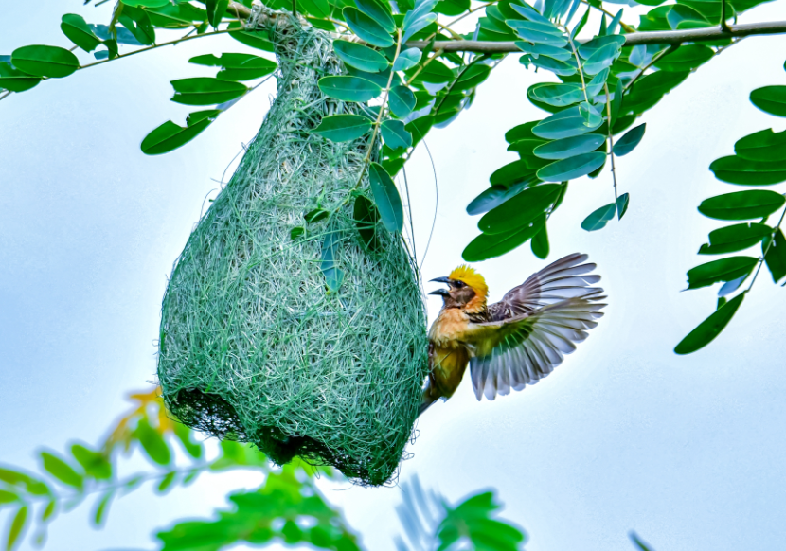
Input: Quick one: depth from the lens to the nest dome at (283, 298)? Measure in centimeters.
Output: about 70.1 cm
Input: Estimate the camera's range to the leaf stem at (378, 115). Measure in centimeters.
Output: about 68.4 cm
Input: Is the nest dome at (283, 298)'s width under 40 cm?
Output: yes
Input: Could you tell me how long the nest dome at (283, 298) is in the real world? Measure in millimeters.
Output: about 262 mm
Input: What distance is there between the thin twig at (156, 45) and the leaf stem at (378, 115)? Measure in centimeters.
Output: about 15.0 cm
